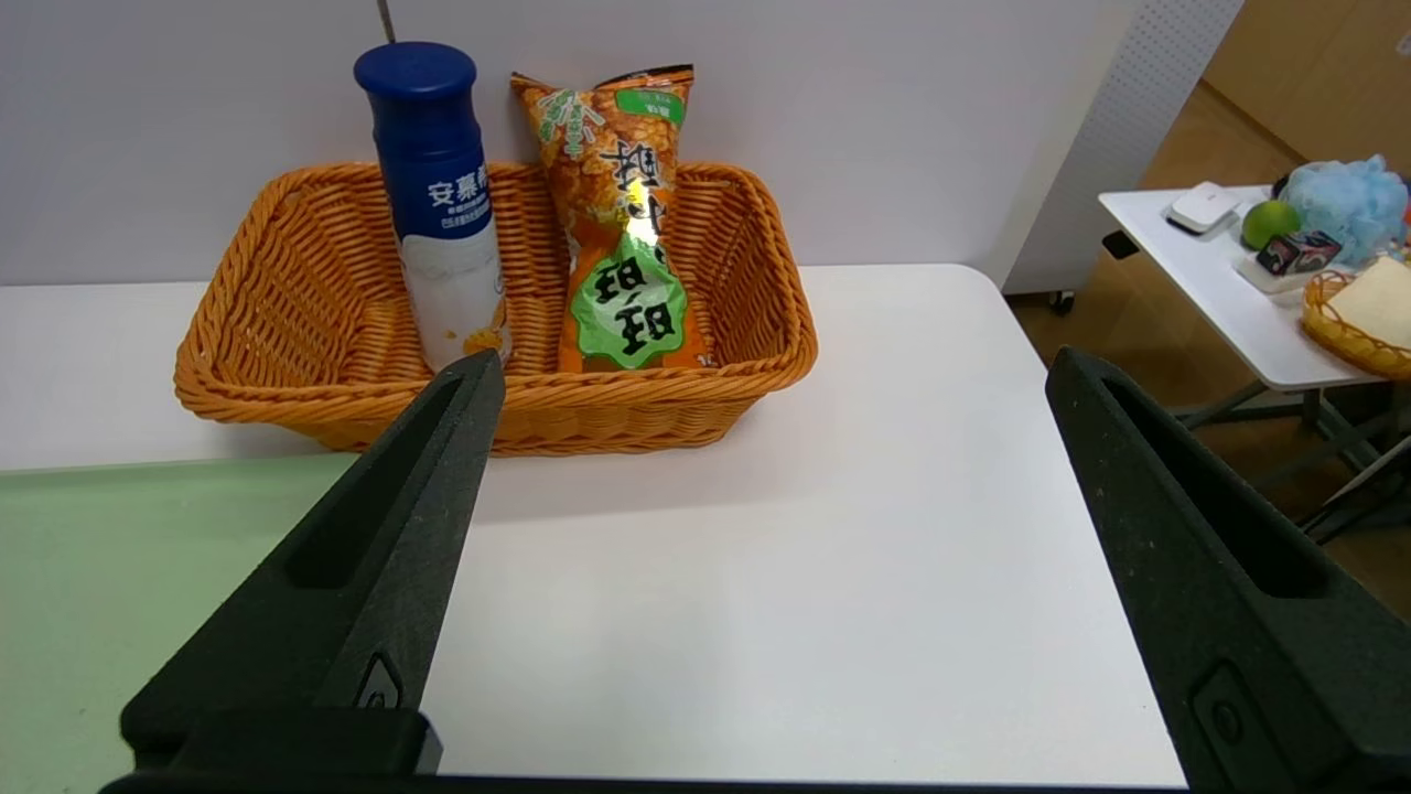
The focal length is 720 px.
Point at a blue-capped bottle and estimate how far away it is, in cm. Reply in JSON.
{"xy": [413, 75], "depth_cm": 29.4}
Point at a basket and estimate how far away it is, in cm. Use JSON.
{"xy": [301, 349], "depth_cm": 39.4}
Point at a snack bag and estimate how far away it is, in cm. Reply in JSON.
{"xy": [604, 128], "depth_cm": 37.7}
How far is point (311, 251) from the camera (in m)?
0.419
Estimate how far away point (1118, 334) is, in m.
1.696
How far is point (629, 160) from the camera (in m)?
0.374
